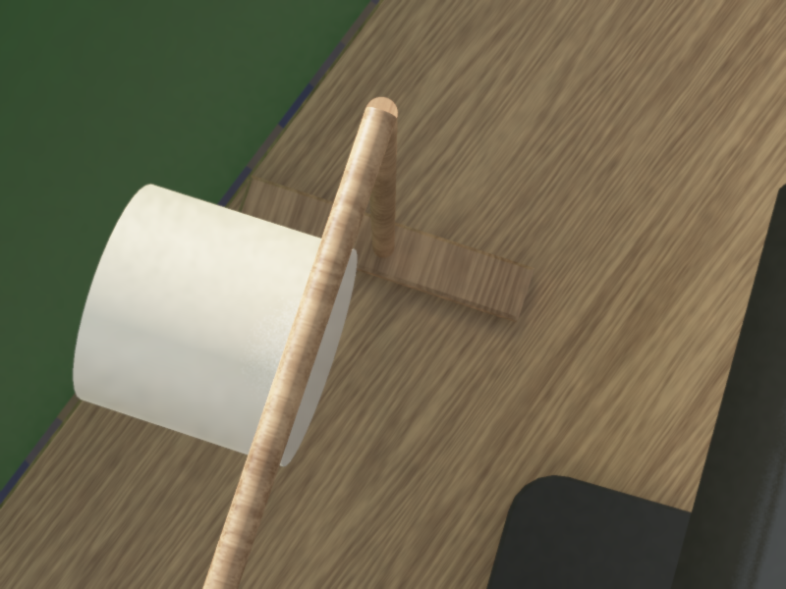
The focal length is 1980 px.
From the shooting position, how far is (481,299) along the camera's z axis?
1.055 meters

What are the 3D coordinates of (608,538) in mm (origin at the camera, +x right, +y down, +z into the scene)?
(113, 128, 1042)

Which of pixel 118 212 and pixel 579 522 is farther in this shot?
pixel 118 212

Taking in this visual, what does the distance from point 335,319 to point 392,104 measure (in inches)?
4.29

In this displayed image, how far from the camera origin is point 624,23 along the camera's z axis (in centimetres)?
108.6

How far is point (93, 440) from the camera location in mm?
1059

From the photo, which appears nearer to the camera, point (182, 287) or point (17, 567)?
point (182, 287)

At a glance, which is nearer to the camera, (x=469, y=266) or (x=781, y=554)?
(x=781, y=554)

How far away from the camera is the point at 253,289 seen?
739 millimetres

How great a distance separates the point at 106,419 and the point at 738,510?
375 millimetres

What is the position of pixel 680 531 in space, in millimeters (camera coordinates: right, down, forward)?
(151, 125, 1043)

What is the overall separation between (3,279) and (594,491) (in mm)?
552

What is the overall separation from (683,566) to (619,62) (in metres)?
0.294

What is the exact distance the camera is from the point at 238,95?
5.683ft

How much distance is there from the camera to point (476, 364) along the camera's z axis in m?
1.064

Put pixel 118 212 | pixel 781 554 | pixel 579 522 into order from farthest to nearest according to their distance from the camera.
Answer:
1. pixel 118 212
2. pixel 579 522
3. pixel 781 554

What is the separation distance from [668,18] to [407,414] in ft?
0.854

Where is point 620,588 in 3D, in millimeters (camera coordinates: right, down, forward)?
(119, 154, 1039)

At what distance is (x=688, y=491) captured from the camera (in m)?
1.057

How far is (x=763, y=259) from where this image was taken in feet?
3.170

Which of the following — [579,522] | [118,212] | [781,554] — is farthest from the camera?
[118,212]

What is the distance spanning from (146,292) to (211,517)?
0.338 metres

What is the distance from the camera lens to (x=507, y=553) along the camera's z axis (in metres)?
1.041
